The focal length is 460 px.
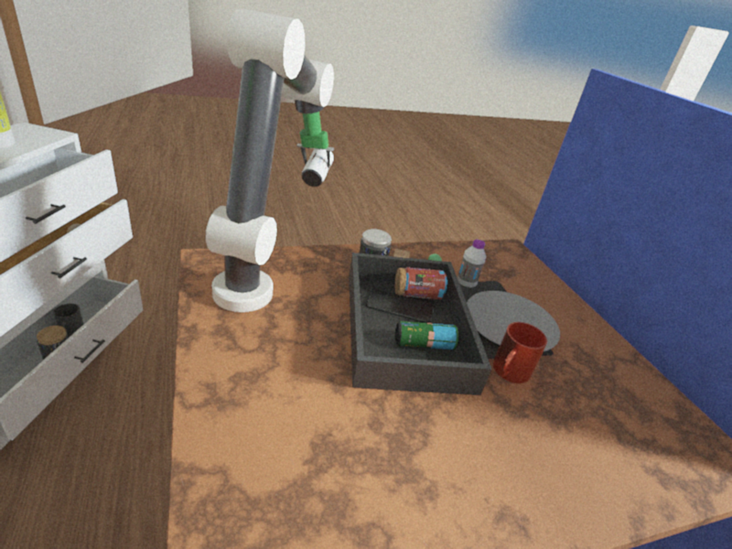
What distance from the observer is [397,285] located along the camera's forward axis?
44.50 inches

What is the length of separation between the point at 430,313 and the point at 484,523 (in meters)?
0.49

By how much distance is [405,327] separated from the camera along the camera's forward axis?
3.195ft

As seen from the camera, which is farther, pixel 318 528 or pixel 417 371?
pixel 417 371

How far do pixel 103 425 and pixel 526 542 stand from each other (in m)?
1.38

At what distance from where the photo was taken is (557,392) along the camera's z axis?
3.135 feet

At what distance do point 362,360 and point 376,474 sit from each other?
0.20 metres

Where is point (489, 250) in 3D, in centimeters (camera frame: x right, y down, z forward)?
(38.6, -7.6, 142.9)

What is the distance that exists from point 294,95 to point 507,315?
0.78 m

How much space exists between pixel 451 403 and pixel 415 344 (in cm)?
14.9

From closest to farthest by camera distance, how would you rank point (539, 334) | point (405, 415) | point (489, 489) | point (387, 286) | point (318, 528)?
point (318, 528), point (489, 489), point (405, 415), point (539, 334), point (387, 286)

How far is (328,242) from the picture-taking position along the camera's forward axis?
2.68 metres

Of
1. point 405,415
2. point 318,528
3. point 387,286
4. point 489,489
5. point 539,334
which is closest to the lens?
point 318,528

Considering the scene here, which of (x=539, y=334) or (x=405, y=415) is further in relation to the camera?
(x=539, y=334)

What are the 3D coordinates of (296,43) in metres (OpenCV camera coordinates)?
(-0.132, -0.437, 0.861)

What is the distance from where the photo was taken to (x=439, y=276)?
111.8 centimetres

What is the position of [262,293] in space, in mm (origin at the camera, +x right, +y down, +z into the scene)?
(-235, 42, 1032)

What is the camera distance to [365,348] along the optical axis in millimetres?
978

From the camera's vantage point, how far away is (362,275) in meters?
1.18

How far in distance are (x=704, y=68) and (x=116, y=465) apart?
2976 millimetres

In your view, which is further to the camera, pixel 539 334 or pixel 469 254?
pixel 469 254

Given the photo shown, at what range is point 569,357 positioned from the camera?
1054mm

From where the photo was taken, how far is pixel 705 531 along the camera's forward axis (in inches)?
39.96
